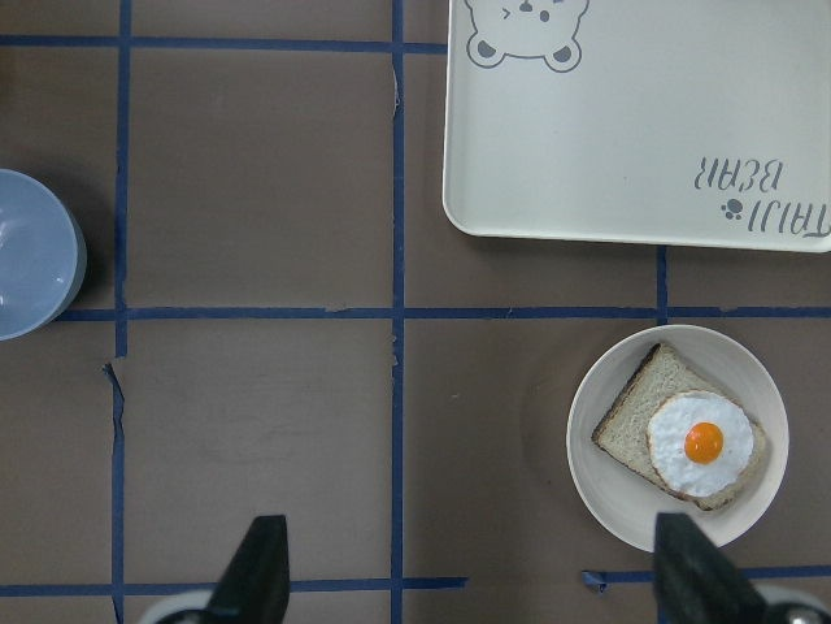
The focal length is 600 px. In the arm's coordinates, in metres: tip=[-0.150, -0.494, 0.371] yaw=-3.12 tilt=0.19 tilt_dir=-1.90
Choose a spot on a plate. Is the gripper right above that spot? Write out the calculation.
Plate: pixel (618, 497)
Where the gripper would land: (409, 407)
Gap right in the image ~ 0.183 m
Gap up in the image ~ -0.082 m
Image right, in the arm's axes = (cos(yaw), sin(yaw)) = (cos(-3.12), sin(-3.12)) = (-1.000, -0.022)
Image up, in the arm's axes = (-sin(yaw), cos(yaw)) = (0.022, -1.000)
Move = gap right * image right + gap up * image up = 0.183 * (-1.000, -0.022) + (-0.082) * (0.022, -1.000) = (-0.185, 0.078) m
Goal = tip + move = (-0.150, -0.494) + (-0.185, 0.078) = (-0.335, -0.416) m
Distance to move = sqrt((-0.185)**2 + 0.078**2) = 0.201 m
Lined up (within 0.02 m)? 0.201 >= 0.02, so no
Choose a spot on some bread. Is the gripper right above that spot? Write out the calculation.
Bread: pixel (662, 376)
Where the gripper would land: (409, 407)
Gap right in the image ~ 0.220 m
Gap up in the image ~ 0.024 m
Image right, in the arm's axes = (cos(yaw), sin(yaw)) = (cos(-3.12), sin(-3.12)) = (-1.000, -0.022)
Image up, in the arm's axes = (-sin(yaw), cos(yaw)) = (0.022, -1.000)
Move = gap right * image right + gap up * image up = 0.220 * (-1.000, -0.022) + 0.024 * (0.022, -1.000) = (-0.219, -0.029) m
Goal = tip + move = (-0.150, -0.494) + (-0.219, -0.029) = (-0.369, -0.523) m
Distance to move = sqrt((-0.219)**2 + (-0.029)**2) = 0.221 m
Lined up (within 0.02 m)? 0.221 >= 0.02, so no
